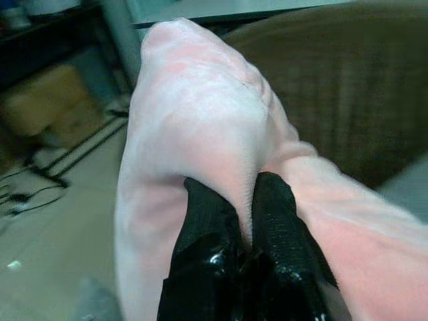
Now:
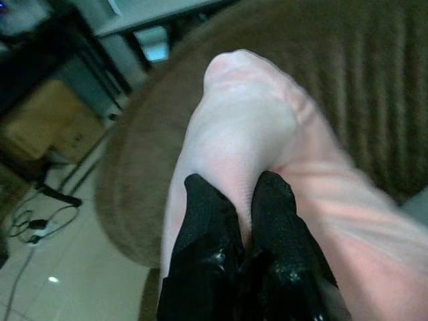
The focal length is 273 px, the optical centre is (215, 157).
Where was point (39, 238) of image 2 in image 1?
[18, 212]
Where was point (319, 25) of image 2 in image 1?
[336, 43]
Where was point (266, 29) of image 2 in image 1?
[293, 39]
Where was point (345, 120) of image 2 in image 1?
[345, 120]
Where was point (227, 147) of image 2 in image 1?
moved
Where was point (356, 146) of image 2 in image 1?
[351, 143]
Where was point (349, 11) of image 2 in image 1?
[360, 36]
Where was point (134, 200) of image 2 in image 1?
hidden
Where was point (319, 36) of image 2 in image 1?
[334, 51]
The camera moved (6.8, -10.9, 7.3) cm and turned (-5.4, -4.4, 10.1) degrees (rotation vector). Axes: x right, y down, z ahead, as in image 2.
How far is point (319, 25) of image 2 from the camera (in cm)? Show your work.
In image 1: (336, 43)
Lens distortion: small
Without the rotation = (336, 43) rotated by (5.4, 4.4, -10.1) degrees = (342, -17)
Parallax in y = -17 − 25 = -42 px
Pixels from centre = -17 − 157 = -174 px
Depth = (focal length × move down − pixels from centre × move ahead) ÷ parallax = (273 × (-10.9) − (-174) × 7.3) ÷ (-42) = (-2975.7 − (-1270.2)) ÷ (-42) = -1705.5 ÷ (-42) = 40.6 cm
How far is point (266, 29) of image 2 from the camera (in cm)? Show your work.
In image 1: (293, 39)
Lens distortion: small
Without the rotation = (293, 39) rotated by (5.4, 4.4, -10.1) degrees = (295, -11)
Parallax in y = -11 − 29 = -40 px
Pixels from centre = -11 − 157 = -168 px
Depth = (focal length × move down − pixels from centre × move ahead) ÷ parallax = (273 × (-10.9) − (-168) × 7.3) ÷ (-40) = (-2975.7 − (-1226.4)) ÷ (-40) = -1749.3 ÷ (-40) = 43.7 cm
